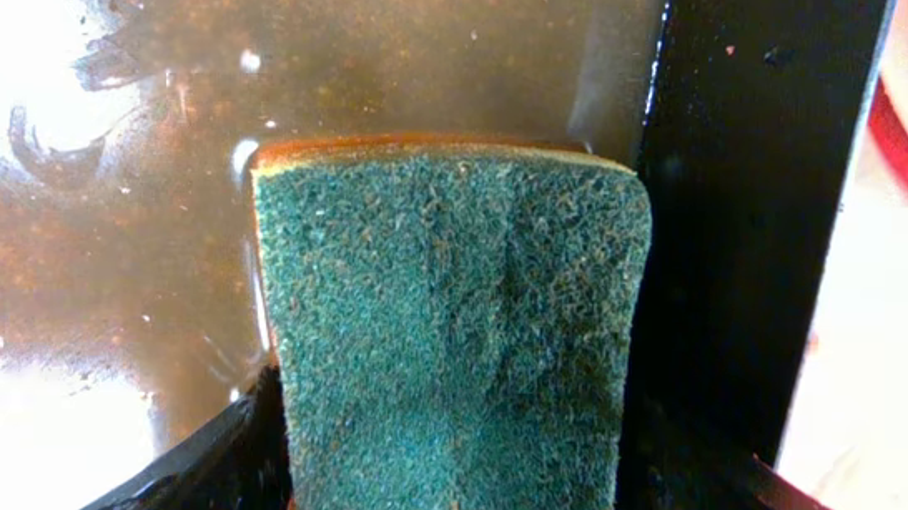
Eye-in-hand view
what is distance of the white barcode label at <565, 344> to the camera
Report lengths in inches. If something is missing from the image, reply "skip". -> skip
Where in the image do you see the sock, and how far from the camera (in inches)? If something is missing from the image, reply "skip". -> skip
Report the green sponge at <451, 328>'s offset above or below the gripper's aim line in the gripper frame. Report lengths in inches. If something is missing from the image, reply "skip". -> Up by 1 inch
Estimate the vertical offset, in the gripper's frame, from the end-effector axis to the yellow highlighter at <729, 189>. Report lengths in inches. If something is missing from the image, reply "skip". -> skip
